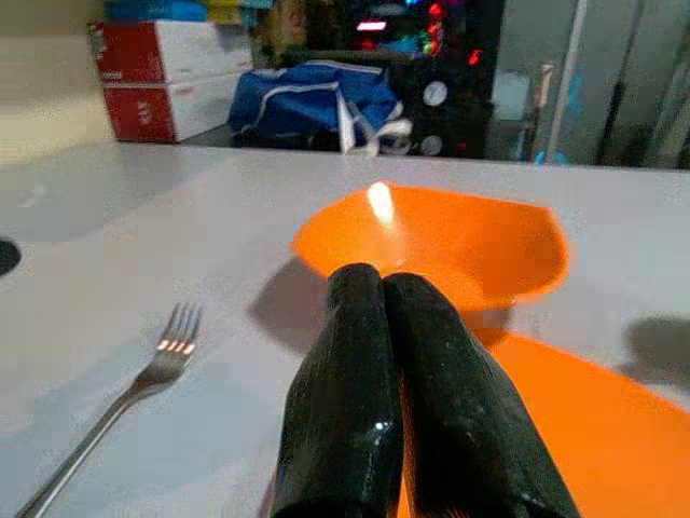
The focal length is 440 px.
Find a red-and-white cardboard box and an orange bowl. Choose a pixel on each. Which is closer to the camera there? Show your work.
Red-and-white cardboard box: at (164, 51), depth ~ 79.5 cm
Orange bowl: at (394, 221), depth ~ 38.1 cm
Compare the depths: 38.1 < 79.5
Closer to the camera: orange bowl
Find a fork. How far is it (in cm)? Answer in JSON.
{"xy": [162, 372], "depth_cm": 26.6}
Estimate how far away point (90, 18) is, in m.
0.816
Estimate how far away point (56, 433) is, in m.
0.231
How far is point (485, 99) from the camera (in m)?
1.033
